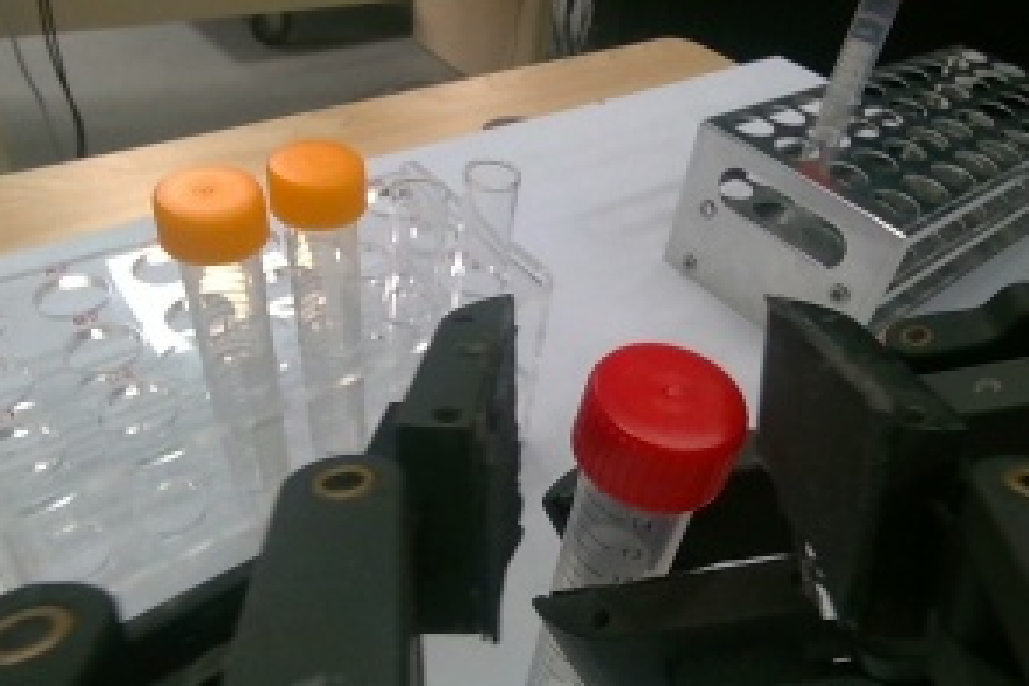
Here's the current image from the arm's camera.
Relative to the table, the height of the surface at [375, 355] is seven centimetres.
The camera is twenty-one centimetres above the table.
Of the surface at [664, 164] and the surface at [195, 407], the surface at [664, 164] is lower.
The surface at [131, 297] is seven centimetres above the table.
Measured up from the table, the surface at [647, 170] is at zero centimetres.
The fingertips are thirteen centimetres off the table.
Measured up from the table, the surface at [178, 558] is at two centimetres.
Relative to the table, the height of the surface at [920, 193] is seven centimetres.
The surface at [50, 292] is seven centimetres above the table.
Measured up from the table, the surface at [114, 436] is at seven centimetres.
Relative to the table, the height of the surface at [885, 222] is seven centimetres.
